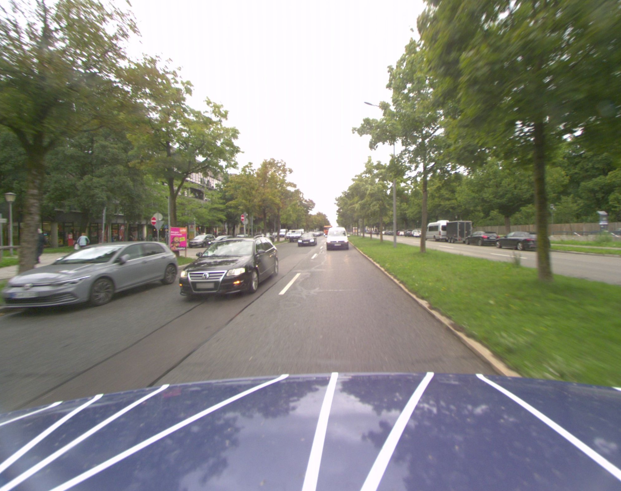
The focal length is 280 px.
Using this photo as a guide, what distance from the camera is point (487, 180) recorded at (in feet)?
113

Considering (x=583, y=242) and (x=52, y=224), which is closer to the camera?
(x=583, y=242)

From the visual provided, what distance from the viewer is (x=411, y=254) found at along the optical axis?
13.5 m

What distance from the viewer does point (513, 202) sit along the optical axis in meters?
30.7

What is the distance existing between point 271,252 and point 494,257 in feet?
39.8

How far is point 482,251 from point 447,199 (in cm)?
3329

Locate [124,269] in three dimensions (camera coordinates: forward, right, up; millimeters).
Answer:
(7926, -4839, -600)

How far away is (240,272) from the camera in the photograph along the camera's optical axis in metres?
7.04

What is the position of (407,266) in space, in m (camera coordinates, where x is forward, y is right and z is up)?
(10.22, 3.61, -0.76)

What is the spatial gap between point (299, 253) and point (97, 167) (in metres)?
18.5

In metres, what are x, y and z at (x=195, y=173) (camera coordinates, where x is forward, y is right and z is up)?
(15.19, -5.94, 3.76)

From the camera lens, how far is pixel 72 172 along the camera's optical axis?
23784 millimetres

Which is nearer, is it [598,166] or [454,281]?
[454,281]

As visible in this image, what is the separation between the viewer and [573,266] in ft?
34.5

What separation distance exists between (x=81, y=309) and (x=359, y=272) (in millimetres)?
7979

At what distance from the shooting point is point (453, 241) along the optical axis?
31.4m

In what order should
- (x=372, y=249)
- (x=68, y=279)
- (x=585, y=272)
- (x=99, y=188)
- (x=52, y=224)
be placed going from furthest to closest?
(x=52, y=224) → (x=99, y=188) → (x=372, y=249) → (x=585, y=272) → (x=68, y=279)

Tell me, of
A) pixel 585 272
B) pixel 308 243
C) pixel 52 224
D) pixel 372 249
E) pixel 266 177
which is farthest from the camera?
pixel 52 224

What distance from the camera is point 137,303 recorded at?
780 centimetres

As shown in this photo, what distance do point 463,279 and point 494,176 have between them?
30460 mm

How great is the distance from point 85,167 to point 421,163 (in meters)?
26.8

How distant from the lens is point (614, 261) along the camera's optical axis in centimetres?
1194

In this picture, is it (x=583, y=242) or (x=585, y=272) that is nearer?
(x=585, y=272)
